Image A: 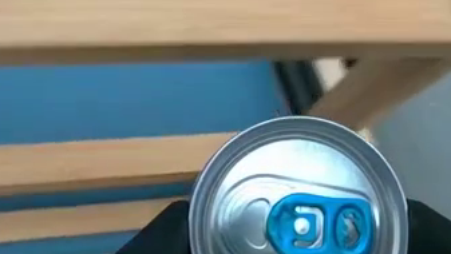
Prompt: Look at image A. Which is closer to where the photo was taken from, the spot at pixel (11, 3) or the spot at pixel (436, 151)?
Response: The spot at pixel (11, 3) is closest.

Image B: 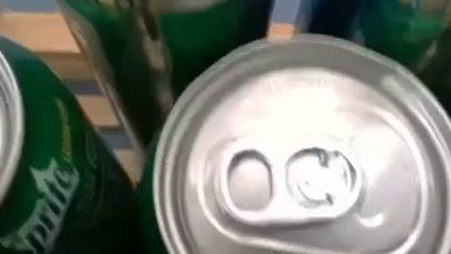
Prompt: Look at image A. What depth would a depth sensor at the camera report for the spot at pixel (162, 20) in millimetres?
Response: Around 82 mm.

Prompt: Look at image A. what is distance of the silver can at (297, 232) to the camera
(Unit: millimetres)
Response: Approximately 94 mm.

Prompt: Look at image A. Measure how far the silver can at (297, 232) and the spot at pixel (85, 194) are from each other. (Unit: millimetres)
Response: 168 mm

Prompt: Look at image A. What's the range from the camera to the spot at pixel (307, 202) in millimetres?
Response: The camera is 94 mm from the spot at pixel (307, 202).

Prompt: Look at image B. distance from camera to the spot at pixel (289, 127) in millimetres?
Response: Maybe 73 mm.

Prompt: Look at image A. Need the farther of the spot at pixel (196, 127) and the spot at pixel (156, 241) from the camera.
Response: It's the spot at pixel (196, 127).

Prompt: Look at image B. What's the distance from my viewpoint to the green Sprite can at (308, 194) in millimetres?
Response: About 67 mm.

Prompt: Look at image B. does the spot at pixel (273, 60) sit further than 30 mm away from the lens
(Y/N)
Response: Y

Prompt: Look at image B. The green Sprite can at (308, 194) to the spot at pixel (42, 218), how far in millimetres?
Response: It comes to 46 mm.

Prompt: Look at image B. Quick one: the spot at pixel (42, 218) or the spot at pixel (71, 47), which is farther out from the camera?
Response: The spot at pixel (71, 47), by depth.

